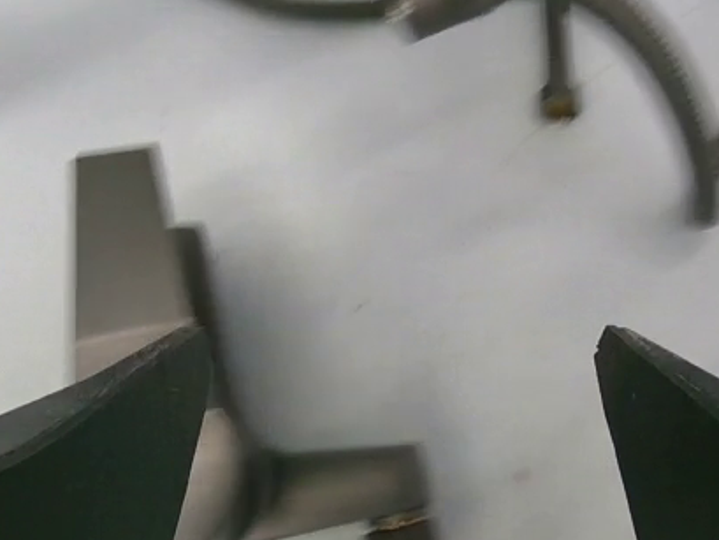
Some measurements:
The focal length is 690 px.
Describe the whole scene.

A blurry view looks down on a pale, whitish surface with greyish-brown objects lying on it. An angular, bent piece sits at the lower left, and curved and straight tube-like parts are along the top and upper right. Two dark gripper fingers reach in from the lower corners.

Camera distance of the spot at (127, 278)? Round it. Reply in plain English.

Around 21 cm.

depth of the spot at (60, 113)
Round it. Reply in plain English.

It's 37 cm away.

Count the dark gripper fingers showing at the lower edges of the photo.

There are two dark gripper fingers.

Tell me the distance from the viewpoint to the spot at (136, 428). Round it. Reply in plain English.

Somewhere near 11 cm.

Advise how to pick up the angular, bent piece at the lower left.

Grip across one of its narrow arms.

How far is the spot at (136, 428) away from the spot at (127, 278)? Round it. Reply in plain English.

Around 11 cm, point to point.

